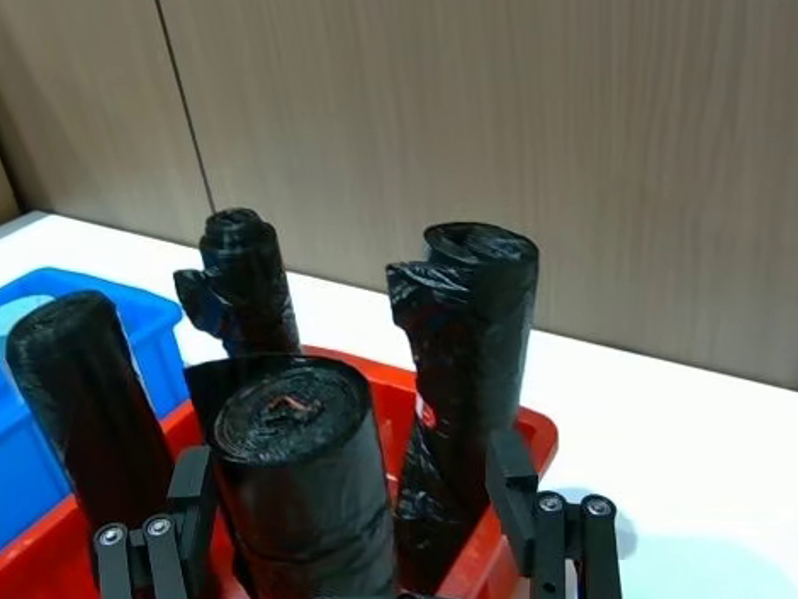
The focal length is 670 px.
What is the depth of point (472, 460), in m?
0.270
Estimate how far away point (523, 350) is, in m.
0.256
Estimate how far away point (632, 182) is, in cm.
39.0
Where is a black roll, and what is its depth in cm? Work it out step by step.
Pixel: (238, 299)
Endpoints: (180, 299), (284, 275)
Apparent size = √((284 - 180)² + (299 - 275)²) = 107 px
Actual size ≈ 5.3 cm
Depth = focal length × actual size / apparent size = 670 × 5.3 / 107 = 33.2 cm
